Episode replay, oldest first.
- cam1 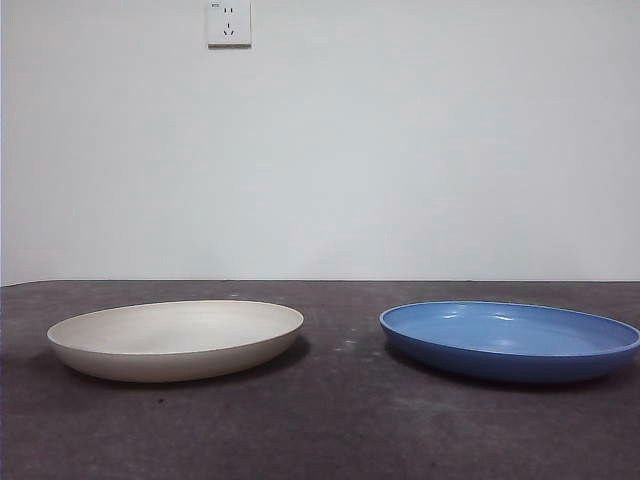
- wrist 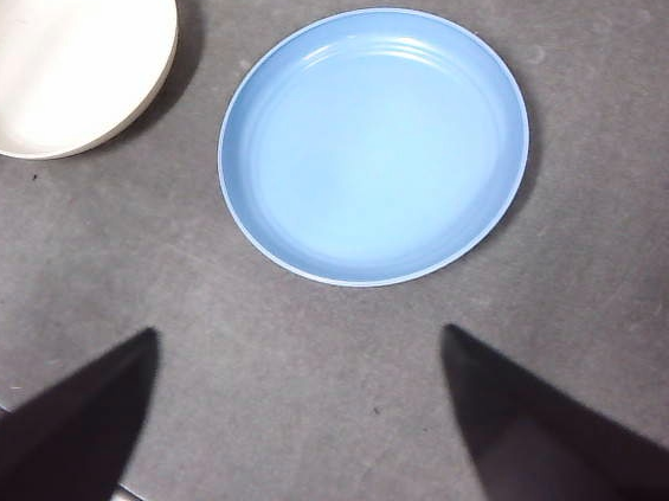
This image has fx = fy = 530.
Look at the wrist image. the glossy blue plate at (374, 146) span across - 0.20 m
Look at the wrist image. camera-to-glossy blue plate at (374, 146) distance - 0.37 m
